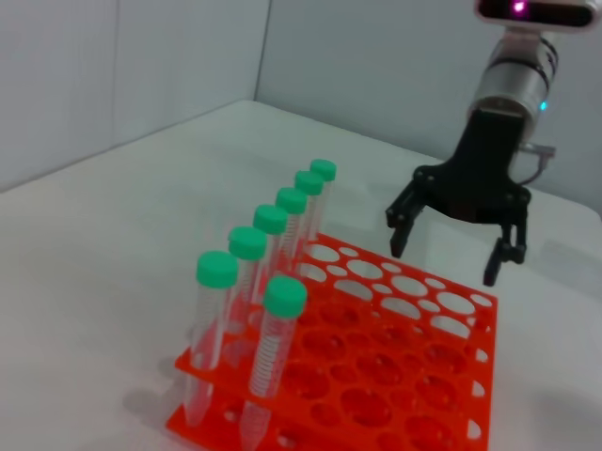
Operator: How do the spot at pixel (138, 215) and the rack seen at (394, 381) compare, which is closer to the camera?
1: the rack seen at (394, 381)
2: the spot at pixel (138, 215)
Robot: 1
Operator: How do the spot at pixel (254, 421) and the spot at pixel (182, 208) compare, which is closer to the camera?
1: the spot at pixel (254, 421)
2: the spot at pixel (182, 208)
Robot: 1
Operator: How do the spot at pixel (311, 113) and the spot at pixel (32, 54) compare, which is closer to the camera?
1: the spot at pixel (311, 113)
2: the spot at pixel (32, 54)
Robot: 2
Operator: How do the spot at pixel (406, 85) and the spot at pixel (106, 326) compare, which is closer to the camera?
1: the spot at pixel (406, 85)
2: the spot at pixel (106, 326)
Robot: 2
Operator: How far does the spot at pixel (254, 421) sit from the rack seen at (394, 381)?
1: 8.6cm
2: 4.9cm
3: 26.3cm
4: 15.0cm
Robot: 1
